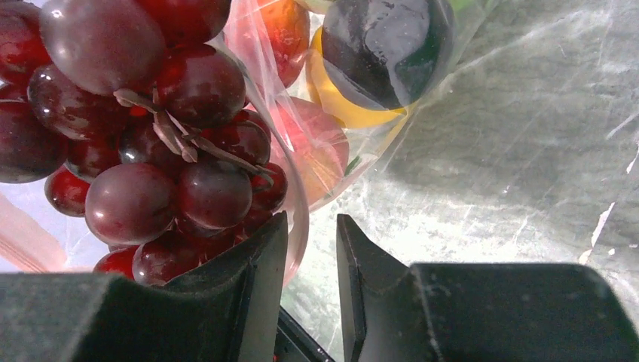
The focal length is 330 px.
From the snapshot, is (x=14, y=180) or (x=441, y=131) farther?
(x=441, y=131)

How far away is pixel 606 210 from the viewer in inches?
6.66

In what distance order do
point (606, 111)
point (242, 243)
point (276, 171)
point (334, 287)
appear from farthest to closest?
point (334, 287) → point (606, 111) → point (276, 171) → point (242, 243)

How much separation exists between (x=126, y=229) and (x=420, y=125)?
208mm

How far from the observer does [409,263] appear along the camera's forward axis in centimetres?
25.2

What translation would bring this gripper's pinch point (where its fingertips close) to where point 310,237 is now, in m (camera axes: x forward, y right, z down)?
(0.183, -0.009, 0.040)

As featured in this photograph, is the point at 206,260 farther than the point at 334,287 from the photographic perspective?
No

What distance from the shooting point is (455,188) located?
226 mm

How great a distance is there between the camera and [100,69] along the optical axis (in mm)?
80

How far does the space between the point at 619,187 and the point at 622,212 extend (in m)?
0.01

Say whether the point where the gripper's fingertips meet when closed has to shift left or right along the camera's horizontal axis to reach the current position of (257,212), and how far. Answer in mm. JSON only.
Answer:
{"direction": "left", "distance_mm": 20}

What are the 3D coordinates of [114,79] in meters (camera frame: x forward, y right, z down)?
(0.083, -0.054, -0.025)

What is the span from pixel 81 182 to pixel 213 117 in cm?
5.1

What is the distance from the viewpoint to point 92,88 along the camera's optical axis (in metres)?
0.08

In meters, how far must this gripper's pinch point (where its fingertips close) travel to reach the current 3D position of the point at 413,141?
0.13

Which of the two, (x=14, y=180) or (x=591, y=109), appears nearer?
(x=14, y=180)

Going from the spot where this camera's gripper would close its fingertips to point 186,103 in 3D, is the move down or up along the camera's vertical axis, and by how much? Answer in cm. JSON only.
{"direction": "up", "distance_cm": 4.0}

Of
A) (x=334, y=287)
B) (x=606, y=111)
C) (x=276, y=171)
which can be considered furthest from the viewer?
(x=334, y=287)

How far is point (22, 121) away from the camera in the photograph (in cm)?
8.6

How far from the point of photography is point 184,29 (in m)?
0.09

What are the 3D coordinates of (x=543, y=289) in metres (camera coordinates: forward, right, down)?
(0.033, 0.022, 0.011)

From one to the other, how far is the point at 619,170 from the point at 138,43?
21.7 centimetres

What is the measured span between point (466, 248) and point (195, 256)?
0.591 feet

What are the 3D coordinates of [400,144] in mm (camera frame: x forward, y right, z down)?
(257, 59, -28)

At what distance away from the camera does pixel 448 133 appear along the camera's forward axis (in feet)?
0.75

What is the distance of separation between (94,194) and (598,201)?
0.734 ft

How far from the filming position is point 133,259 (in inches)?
4.23
